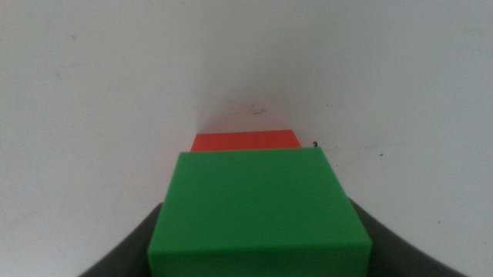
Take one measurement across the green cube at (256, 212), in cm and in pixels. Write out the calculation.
Physical size ≈ 5.4 cm
Endpoints: (160, 212), (355, 212)
Apparent size = 355 − 160 = 195 px
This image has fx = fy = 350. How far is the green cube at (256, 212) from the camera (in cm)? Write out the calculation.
Depth = focal length × physical size ÷ apparent size = 350 × 5.4 ÷ 195 = 9.7 cm
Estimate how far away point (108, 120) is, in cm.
16.0
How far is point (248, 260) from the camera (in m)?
0.083
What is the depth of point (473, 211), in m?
0.183
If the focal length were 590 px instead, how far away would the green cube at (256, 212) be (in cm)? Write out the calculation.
Depth = focal length × physical size ÷ apparent size = 590 × 5.4 ÷ 195 = 16.3 cm
